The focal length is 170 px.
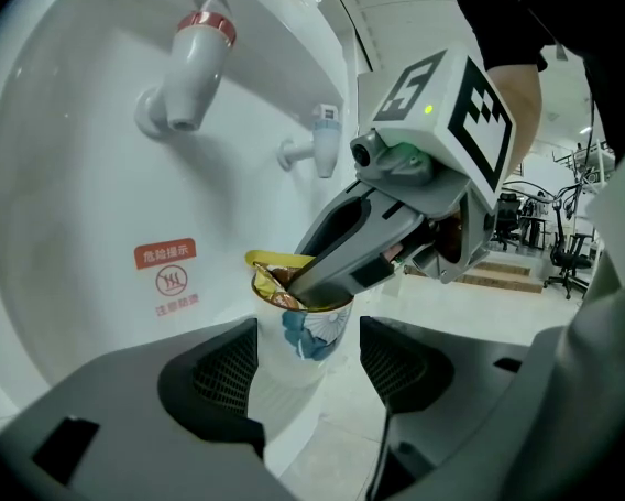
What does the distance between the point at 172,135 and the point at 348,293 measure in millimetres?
163

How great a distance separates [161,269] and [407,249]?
0.171m

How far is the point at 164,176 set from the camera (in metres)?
0.075

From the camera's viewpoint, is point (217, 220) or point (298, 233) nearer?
point (217, 220)

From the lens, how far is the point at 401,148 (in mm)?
103

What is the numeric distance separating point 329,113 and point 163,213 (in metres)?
0.146

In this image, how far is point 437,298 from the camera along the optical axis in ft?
4.062

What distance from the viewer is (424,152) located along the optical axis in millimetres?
91

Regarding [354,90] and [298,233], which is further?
[354,90]

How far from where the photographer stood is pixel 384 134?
106 millimetres

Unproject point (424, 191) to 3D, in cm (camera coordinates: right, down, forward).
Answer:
(7.5, -3.9, 9.5)

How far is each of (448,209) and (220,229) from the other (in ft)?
0.503

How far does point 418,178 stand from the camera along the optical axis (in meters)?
0.096

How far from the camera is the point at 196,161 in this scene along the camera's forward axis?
0.090 m

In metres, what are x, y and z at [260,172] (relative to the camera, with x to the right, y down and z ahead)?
(-0.047, -0.070, 0.137)

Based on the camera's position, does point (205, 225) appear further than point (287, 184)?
No

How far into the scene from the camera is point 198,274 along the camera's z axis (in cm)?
10.7
